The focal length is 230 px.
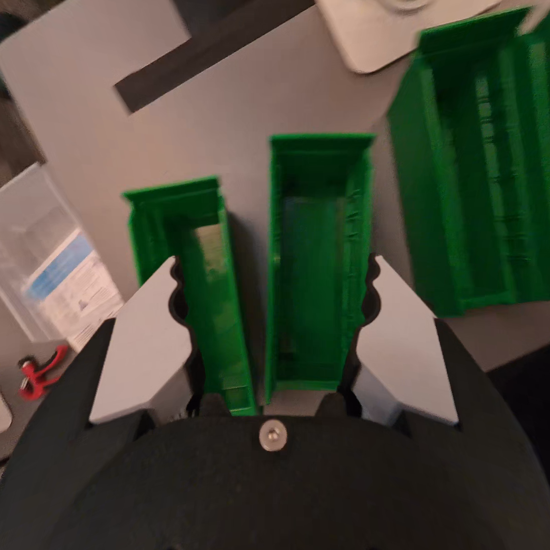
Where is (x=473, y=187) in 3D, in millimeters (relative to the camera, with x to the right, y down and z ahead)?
(257, -114, 299)

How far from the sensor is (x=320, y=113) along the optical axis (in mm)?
326

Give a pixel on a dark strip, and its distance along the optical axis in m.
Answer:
(190, 59), 0.330 m

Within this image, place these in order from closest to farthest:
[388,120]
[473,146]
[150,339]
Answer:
[150,339], [473,146], [388,120]

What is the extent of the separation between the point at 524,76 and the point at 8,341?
1032 mm

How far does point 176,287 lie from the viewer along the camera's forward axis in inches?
3.91

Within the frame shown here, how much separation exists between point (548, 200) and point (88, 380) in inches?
14.64

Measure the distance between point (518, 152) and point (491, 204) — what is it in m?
0.057

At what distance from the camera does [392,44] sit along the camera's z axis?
0.313 meters

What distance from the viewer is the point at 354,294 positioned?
0.264m

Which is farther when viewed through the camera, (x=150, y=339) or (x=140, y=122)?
(x=140, y=122)

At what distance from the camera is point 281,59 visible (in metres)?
0.324

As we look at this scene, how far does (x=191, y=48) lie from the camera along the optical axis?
1.079ft

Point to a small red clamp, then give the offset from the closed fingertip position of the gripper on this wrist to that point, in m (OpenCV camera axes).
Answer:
(38, 378), offset (-0.571, 0.265, 0.406)

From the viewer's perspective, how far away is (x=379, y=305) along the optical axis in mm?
90

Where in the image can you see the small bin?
(190,297)

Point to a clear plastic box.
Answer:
(44, 253)

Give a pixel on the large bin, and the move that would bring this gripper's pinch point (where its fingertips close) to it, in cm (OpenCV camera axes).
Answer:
(476,166), offset (25.3, -12.0, 13.8)

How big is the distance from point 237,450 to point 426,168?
0.301 metres

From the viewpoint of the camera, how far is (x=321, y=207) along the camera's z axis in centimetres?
33.1

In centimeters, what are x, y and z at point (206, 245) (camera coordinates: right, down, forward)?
(-10.1, -4.4, 34.2)

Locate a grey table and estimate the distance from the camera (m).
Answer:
[208,134], 0.334 m

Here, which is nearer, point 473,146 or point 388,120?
point 473,146
